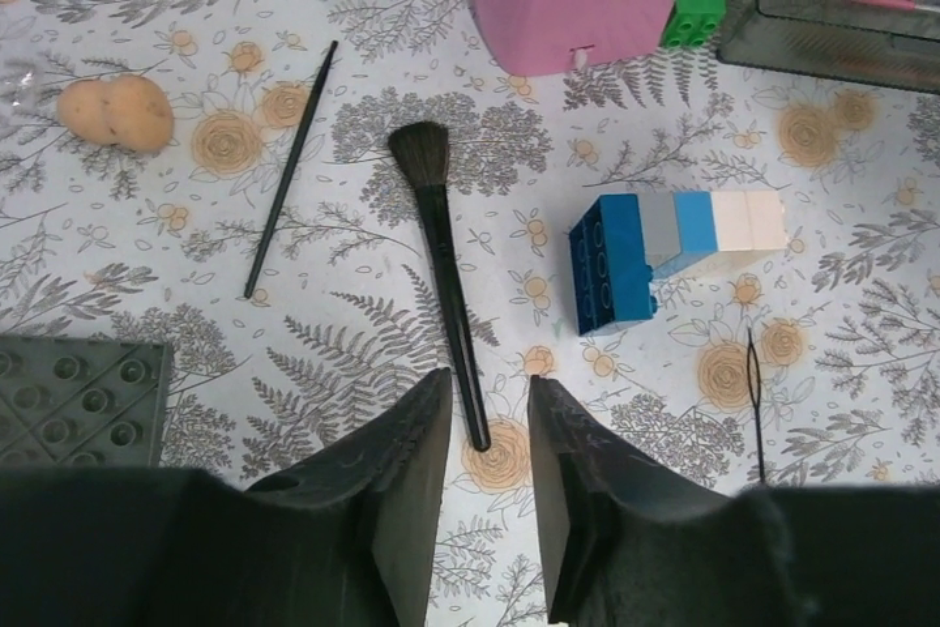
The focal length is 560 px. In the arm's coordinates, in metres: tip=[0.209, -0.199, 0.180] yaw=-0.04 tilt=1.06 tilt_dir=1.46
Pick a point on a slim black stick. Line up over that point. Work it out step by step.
Slim black stick: at (323, 71)
Where the gripper would land: (450, 408)
Error right in the picture ≈ -0.080 m
Error up in the picture ≈ 0.198 m
Picture right, in the arm's axes = (cos(yaw), sin(yaw)) = (cos(-0.04), sin(-0.04)) = (0.999, -0.040)
Picture up, in the arm's axes = (-sin(yaw), cos(yaw)) = (0.040, 0.999)
Move = error right · picture right + error up · picture up = -0.080 · (0.999, -0.040) + 0.198 · (0.040, 0.999) = (-0.072, 0.201) m
Goal = tip + move = (0.209, -0.199) + (-0.072, 0.201) = (0.137, 0.002) m
Length of the move = √((-0.072)² + 0.201²) = 0.214 m
Lined up before the move (within 0.02 m)? 0.214 ≥ 0.02, so no
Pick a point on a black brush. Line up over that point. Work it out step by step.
Black brush: at (419, 140)
Where the gripper would land: (450, 408)
Error right in the picture ≈ -0.021 m
Error up in the picture ≈ 0.149 m
Picture right, in the arm's axes = (cos(yaw), sin(yaw)) = (cos(-0.04), sin(-0.04)) = (0.999, -0.040)
Picture up, in the arm's axes = (-sin(yaw), cos(yaw)) = (0.040, 0.999)
Move = error right · picture right + error up · picture up = -0.021 · (0.999, -0.040) + 0.149 · (0.040, 0.999) = (-0.015, 0.150) m
Goal = tip + move = (0.209, -0.199) + (-0.015, 0.150) = (0.194, -0.049) m
Length of the move = √((-0.015)² + 0.150²) = 0.151 m
Lined up before the move (within 0.02 m)? 0.151 ≥ 0.02, so no
